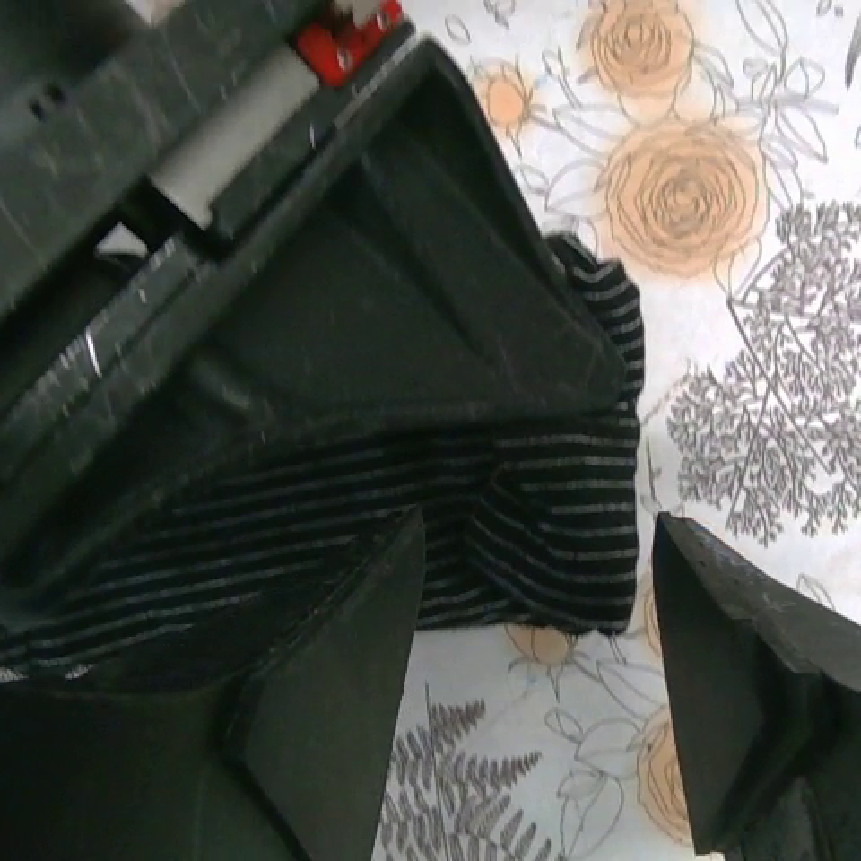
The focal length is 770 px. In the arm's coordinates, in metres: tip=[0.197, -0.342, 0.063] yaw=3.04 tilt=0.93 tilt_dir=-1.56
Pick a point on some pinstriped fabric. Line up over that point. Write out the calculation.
Pinstriped fabric: at (519, 488)
Going straight down, the gripper lands at: (551, 525)
Offset right in the picture ≈ -0.008 m
Offset up in the picture ≈ 0.009 m
Picture right, in the arm's axes = (cos(yaw), sin(yaw)) = (cos(3.04), sin(3.04)) = (-0.995, 0.101)
Picture up, in the arm's axes = (-sin(yaw), cos(yaw)) = (-0.101, -0.995)
Move = offset right × picture right + offset up × picture up = -0.008 × (-0.995, 0.101) + 0.009 × (-0.101, -0.995) = (0.007, -0.010) m
Goal = tip + move = (0.197, -0.342) + (0.007, -0.010) = (0.204, -0.352) m
Distance to move = √(0.007² + (-0.010)²) = 0.012 m
Lined up before moving (within 0.02 m)? 0.012 < 0.02, so yes
